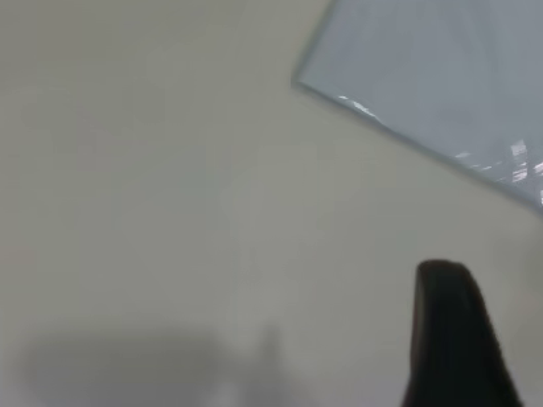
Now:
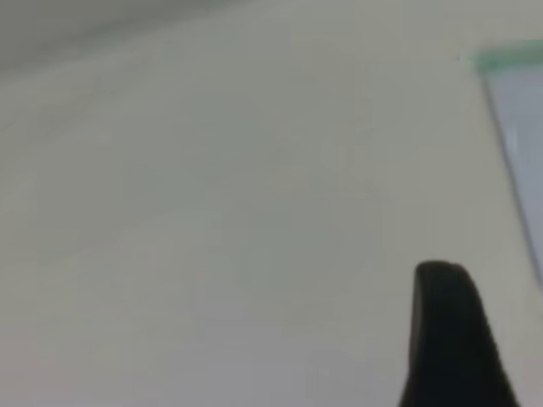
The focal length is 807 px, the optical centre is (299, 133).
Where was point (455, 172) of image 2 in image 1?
[273, 4]
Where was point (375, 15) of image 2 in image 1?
out of view
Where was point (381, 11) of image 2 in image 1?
out of view
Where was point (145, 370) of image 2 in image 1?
out of view
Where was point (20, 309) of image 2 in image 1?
out of view
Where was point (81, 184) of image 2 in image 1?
out of view
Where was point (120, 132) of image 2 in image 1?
out of view
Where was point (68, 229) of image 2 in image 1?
out of view
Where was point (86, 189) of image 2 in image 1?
out of view
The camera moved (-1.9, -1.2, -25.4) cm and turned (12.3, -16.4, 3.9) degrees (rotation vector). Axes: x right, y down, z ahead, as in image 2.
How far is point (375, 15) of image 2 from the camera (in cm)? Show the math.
Same point in image 1: out of view, so can't triangulate
Depth ≈ 80.8 cm
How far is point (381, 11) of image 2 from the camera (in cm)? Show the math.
Same point in image 1: out of view, so can't triangulate
Depth ≈ 80.9 cm
